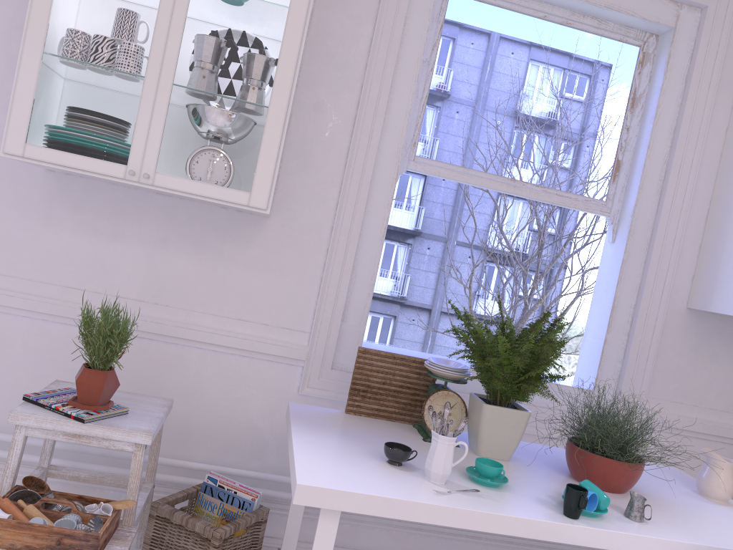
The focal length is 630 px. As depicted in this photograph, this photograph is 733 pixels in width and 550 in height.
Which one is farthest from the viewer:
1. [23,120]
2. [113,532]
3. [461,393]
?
[461,393]

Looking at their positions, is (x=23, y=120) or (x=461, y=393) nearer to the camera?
(x=23, y=120)

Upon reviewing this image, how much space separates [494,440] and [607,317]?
101 cm

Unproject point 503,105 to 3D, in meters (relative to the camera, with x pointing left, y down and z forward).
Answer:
(-0.58, -0.72, 2.69)

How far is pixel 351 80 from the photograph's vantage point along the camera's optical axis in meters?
2.44

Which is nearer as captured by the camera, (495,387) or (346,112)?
(495,387)

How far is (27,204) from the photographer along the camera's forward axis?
2299mm

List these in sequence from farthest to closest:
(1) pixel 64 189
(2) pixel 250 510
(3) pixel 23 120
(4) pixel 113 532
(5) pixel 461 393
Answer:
(5) pixel 461 393 > (1) pixel 64 189 > (2) pixel 250 510 > (3) pixel 23 120 > (4) pixel 113 532

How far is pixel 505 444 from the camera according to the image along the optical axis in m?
2.01

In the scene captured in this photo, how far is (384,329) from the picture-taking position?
234 inches

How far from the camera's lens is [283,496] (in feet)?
8.00

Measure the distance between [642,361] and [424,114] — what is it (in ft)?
4.55

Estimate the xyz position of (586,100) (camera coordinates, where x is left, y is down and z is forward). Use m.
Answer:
(-0.95, -0.75, 2.74)

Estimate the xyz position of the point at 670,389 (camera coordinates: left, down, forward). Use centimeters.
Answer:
(-130, 49, 273)

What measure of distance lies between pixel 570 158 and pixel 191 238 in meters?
1.62

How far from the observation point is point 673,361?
2.72 meters

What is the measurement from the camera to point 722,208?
2.62 m

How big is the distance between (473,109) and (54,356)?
1915 millimetres

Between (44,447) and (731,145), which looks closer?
(44,447)

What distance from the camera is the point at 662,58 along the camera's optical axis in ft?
8.88

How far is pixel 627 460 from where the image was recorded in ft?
6.45

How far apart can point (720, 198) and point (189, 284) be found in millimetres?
2184

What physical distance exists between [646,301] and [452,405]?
1108 mm
